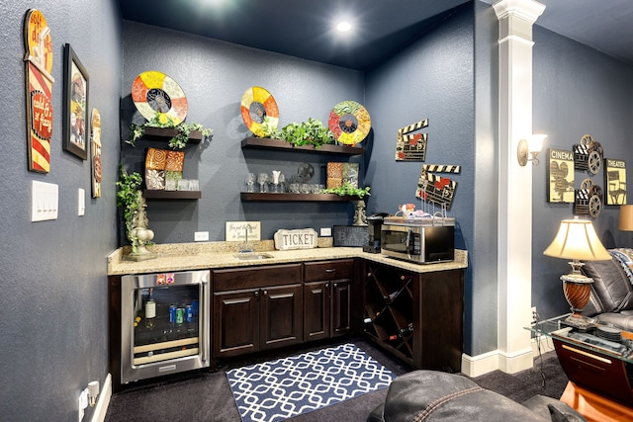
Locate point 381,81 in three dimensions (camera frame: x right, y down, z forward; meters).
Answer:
(0.75, -1.51, 3.73)

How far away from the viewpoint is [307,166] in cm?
371

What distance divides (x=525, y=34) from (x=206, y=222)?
11.0ft

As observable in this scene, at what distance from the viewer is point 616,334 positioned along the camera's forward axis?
1.91m

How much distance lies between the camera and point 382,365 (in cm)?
275

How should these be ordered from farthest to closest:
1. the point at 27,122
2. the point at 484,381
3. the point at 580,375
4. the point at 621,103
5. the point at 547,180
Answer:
the point at 621,103
the point at 547,180
the point at 484,381
the point at 580,375
the point at 27,122

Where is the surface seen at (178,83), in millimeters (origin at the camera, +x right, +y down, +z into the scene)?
(-1343, -1242, 3123)

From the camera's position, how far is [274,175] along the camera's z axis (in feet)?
11.1

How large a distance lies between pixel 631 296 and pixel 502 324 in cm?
131

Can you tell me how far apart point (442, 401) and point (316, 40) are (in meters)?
3.39

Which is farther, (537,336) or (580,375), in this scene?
(537,336)

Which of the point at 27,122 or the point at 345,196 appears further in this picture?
the point at 345,196

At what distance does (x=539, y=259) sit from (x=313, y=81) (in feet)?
9.87

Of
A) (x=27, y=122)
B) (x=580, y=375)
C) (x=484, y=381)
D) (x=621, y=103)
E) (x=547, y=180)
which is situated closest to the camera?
(x=27, y=122)

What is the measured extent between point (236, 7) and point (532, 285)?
3.61 m

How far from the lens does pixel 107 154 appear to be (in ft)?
7.66

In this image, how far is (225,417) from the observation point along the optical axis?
2062 mm

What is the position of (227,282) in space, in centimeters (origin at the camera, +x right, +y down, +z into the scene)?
(-74, 59, 268)

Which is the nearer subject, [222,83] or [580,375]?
[580,375]

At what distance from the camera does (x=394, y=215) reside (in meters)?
3.38

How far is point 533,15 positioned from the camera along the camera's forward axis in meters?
2.74

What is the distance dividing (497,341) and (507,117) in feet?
6.25

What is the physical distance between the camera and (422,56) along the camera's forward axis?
10.2 feet
